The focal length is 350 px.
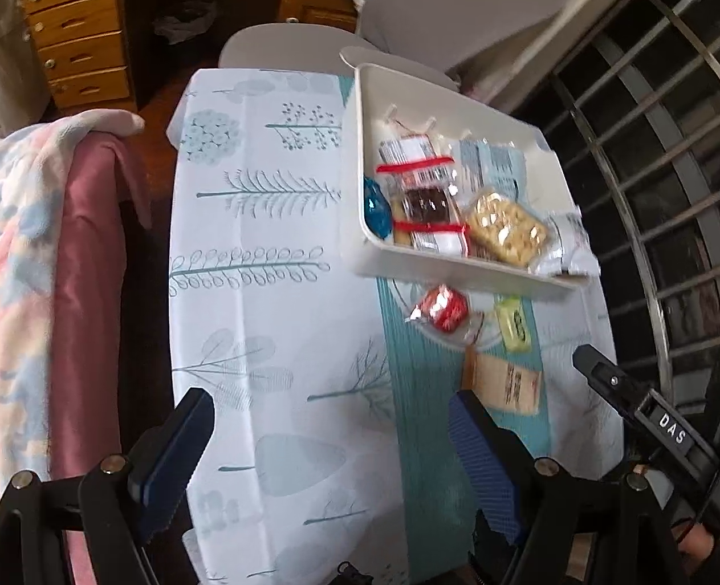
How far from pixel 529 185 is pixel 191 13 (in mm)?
1369

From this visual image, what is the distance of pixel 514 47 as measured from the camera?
510 millimetres

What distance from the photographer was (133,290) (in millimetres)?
752

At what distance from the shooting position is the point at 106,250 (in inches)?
18.05

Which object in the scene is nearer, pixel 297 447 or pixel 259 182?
pixel 297 447

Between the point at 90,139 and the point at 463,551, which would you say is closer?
the point at 463,551

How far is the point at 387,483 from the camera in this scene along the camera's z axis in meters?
0.30

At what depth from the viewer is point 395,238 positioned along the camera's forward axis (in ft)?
1.11

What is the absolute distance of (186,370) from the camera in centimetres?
27.1

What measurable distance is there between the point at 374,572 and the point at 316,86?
0.58m

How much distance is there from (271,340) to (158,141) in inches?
40.93

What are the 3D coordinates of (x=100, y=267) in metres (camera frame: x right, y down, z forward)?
(-0.401, -0.042, 0.438)

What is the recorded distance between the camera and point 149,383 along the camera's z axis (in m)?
0.70

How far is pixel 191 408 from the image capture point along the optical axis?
0.293 feet

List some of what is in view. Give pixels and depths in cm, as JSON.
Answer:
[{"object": "cracker pack", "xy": [505, 226], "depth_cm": 34.7}, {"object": "bin", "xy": [448, 269], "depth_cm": 32.4}, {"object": "green packet", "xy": [513, 323], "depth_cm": 39.0}, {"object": "tablecloth", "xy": [271, 314], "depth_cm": 31.2}, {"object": "red packet", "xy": [442, 308], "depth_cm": 34.7}, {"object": "tan packet", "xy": [505, 382], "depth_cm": 36.6}]

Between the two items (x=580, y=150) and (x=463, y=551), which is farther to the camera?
(x=580, y=150)

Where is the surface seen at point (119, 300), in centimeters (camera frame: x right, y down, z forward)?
(-42.8, 1.1, 52.4)

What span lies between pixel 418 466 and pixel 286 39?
0.93m
